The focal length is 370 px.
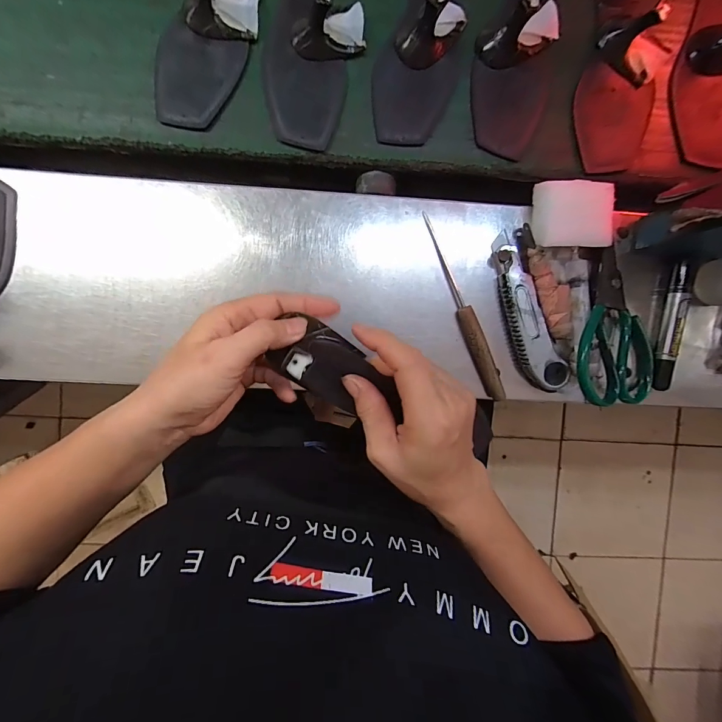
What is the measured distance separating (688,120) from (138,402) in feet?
1.976

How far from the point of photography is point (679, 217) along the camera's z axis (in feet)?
1.038

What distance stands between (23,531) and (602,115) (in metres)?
0.612

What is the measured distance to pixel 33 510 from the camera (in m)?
0.234

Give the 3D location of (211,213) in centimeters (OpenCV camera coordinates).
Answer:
(-14.7, -14.4, 36.2)

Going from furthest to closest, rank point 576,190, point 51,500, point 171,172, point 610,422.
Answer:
point 610,422 → point 171,172 → point 576,190 → point 51,500

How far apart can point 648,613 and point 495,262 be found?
157.9cm

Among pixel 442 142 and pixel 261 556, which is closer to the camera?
pixel 261 556

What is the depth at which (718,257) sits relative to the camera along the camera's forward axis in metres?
0.394

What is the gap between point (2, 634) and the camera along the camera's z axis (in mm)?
167

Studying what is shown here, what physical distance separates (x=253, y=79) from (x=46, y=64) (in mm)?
197

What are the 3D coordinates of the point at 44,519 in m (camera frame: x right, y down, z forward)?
(-0.204, 0.102, 0.239)

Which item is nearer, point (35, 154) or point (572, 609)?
point (572, 609)

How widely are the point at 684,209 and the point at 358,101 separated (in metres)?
0.314

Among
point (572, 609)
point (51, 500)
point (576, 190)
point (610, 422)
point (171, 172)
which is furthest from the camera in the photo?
point (610, 422)

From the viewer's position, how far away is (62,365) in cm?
36.6

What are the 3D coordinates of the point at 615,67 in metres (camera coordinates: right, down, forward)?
(0.266, -0.306, 0.387)

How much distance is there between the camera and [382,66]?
14.78 inches

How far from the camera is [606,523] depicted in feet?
4.512

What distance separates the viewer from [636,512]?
1.322m

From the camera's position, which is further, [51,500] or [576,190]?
[576,190]

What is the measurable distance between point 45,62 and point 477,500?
560 millimetres

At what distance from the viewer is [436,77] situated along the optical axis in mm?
380
